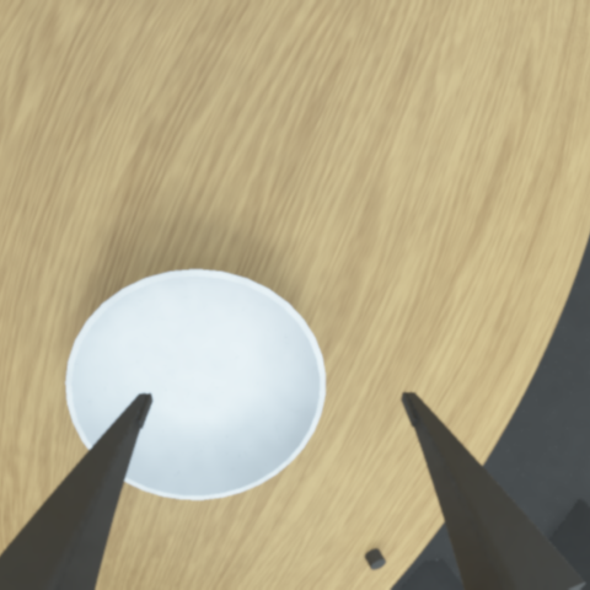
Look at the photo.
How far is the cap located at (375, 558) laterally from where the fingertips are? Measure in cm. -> Right by 8.8 centimeters.
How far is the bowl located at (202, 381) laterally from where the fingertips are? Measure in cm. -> Left by 4.5 centimeters.
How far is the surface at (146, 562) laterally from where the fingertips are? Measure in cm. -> Left by 11.1 centimeters.
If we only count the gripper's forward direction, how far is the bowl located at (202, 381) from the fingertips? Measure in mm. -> 68 millimeters.
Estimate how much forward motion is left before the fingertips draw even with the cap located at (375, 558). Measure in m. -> 0.057 meters.
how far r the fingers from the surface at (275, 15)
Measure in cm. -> 20.2 centimeters.
